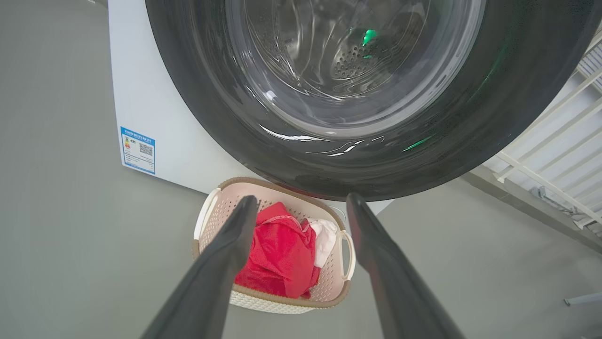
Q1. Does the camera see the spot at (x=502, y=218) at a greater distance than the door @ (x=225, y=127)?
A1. yes

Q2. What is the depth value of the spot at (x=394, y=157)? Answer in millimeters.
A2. 375 mm

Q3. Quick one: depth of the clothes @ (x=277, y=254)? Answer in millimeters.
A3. 419 mm

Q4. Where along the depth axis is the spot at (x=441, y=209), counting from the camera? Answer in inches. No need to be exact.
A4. 40 in

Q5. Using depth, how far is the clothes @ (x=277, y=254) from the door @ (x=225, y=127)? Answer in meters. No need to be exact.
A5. 0.24 m

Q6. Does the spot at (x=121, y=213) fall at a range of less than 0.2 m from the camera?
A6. no

